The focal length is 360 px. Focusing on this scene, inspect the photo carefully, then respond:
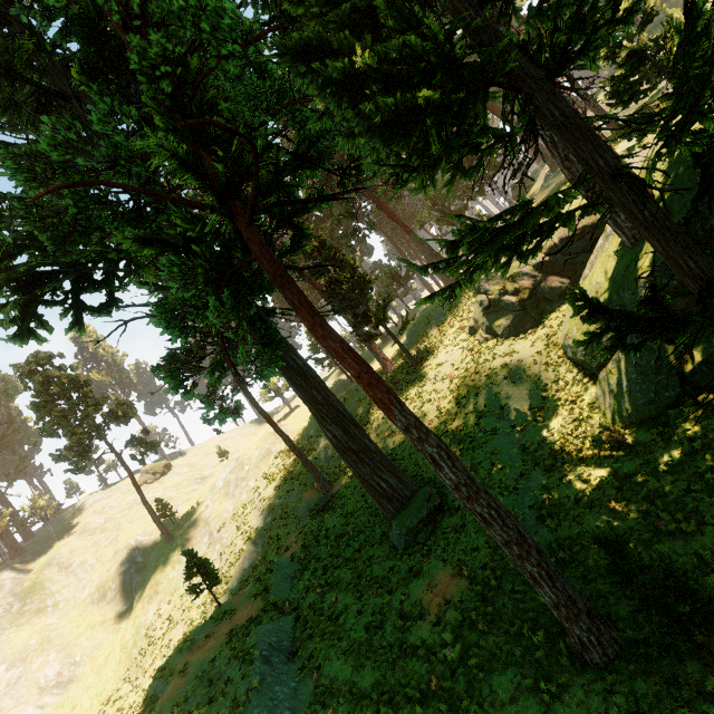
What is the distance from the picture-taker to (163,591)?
30984 millimetres

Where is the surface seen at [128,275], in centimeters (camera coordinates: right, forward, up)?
(-1145, 1792, 412)

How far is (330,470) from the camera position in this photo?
2888cm

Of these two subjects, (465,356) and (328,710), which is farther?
(465,356)

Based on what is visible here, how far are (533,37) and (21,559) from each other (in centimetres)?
7153

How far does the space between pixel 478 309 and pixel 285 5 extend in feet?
65.7

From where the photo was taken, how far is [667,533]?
931 centimetres

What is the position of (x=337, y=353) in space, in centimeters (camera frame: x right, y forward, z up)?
(-51, 930, 10)

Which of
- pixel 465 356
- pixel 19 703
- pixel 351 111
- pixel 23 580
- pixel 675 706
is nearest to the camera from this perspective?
pixel 351 111

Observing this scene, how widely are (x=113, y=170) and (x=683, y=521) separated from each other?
18.7 m

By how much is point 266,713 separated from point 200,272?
14609mm

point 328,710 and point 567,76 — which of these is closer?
point 328,710

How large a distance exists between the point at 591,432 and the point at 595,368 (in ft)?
8.35

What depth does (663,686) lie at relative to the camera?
7289 mm

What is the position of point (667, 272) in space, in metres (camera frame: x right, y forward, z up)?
(9.30, 10.69, 2.52)

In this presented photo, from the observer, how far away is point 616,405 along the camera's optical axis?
12.9 meters

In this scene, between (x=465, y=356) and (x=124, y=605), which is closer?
(x=465, y=356)

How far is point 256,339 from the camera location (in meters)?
17.2

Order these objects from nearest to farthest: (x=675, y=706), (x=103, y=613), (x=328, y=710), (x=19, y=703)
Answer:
(x=675, y=706) < (x=328, y=710) < (x=19, y=703) < (x=103, y=613)

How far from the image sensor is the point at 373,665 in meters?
12.1

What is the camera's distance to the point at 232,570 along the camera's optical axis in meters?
27.1

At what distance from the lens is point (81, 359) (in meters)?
77.2

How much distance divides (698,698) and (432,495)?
32.5 feet
